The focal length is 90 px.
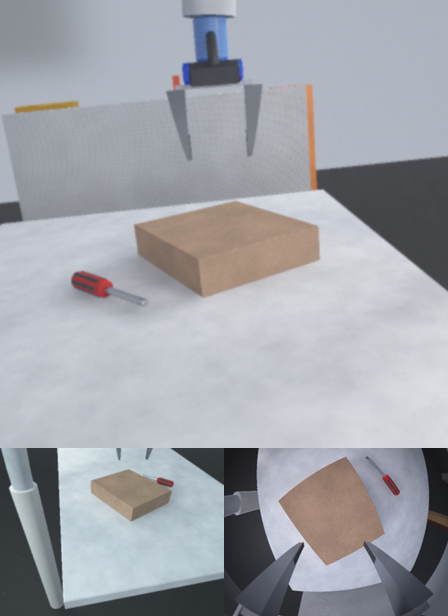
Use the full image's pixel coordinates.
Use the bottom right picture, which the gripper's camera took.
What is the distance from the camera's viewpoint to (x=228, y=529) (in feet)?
3.068

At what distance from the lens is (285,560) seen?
7.2cm

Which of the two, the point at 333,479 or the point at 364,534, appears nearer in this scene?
the point at 333,479

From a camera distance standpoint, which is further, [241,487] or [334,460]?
[241,487]

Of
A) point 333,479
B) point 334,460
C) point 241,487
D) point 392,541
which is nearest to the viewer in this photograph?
point 333,479

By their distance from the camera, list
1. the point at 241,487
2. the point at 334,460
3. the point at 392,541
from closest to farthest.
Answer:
1. the point at 334,460
2. the point at 392,541
3. the point at 241,487

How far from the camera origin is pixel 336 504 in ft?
0.609

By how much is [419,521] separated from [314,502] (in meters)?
0.410

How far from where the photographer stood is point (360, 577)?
1.111ft

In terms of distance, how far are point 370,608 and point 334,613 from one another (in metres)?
0.203

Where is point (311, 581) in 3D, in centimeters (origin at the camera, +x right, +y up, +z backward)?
(-9.6, -20.3, -33.1)

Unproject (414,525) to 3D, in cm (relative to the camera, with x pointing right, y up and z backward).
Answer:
(32.4, 2.6, -27.4)

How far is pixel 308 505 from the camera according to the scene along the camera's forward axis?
0.182 metres

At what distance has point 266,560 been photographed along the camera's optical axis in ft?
3.989

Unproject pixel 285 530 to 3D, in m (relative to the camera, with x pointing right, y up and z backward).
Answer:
(-0.151, 0.003, -0.248)

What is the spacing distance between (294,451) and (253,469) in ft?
4.429

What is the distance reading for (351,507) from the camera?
0.622 ft

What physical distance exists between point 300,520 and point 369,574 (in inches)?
13.35

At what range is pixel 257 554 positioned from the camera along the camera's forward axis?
1.169 m

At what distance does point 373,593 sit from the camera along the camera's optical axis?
0.460 metres

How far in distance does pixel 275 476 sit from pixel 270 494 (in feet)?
0.187

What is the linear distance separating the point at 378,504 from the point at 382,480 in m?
0.077
